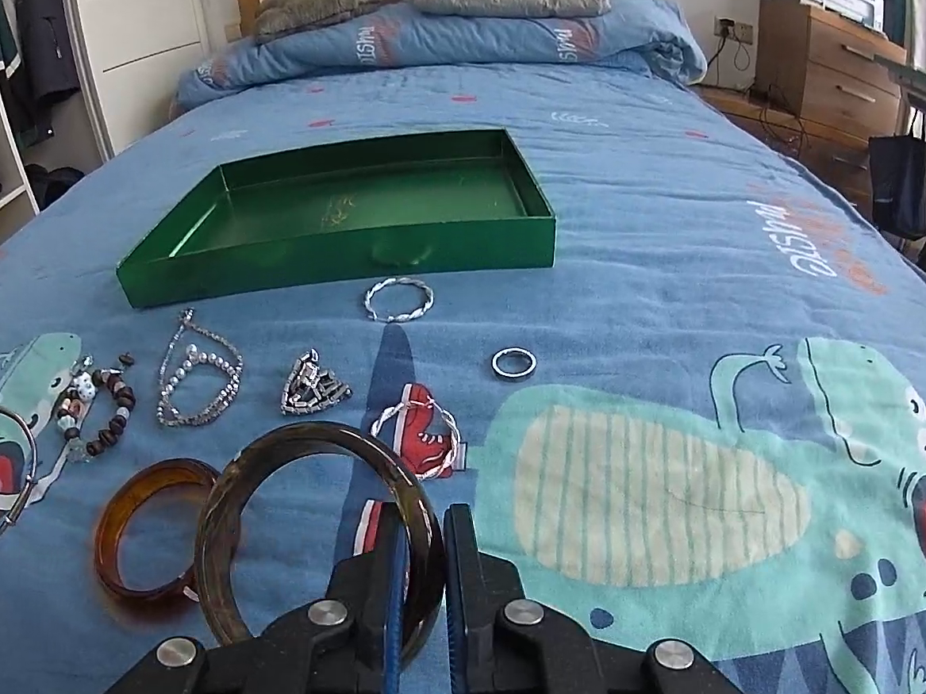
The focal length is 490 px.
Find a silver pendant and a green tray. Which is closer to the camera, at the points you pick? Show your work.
Silver pendant: pixel (309, 390), depth ≈ 22.8 cm
Green tray: pixel (436, 201), depth ≈ 37.6 cm
Comparison: 22.8 < 37.6
Closer: silver pendant
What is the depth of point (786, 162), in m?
0.517
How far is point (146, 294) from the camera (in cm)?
30.3
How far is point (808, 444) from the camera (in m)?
0.180
